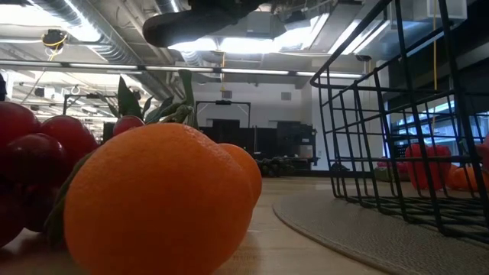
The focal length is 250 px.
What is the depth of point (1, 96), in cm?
39.9
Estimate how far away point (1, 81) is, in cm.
39.8
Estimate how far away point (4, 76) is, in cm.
40.0
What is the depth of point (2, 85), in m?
0.40
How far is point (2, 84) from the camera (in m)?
0.40
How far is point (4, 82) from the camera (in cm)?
40.1
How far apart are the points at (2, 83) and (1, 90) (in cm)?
1.3
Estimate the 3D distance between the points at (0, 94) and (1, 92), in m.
0.009
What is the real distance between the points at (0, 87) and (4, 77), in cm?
1.8
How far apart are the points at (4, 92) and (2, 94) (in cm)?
0.5
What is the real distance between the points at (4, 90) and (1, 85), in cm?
0.9
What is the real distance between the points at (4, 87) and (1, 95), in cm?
1.4
